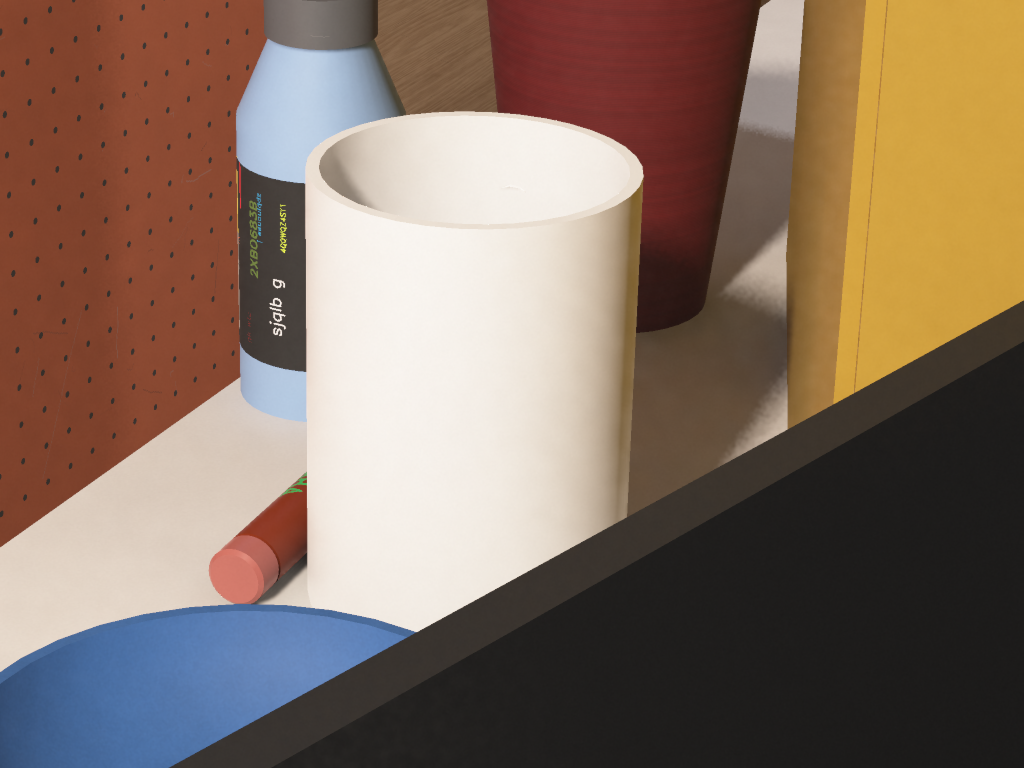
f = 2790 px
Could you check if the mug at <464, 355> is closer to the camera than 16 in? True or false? false
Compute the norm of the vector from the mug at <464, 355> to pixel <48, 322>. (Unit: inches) Taking depth into account, the mug at <464, 355> and pixel <48, 322> are 22.7 in apart.
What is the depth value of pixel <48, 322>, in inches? From where the picture was taken, pixel <48, 322> is about 45.5 in away.
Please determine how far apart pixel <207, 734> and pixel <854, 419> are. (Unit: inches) As the crow flies, pixel <207, 734> to pixel <854, 419> is 10.3 in.
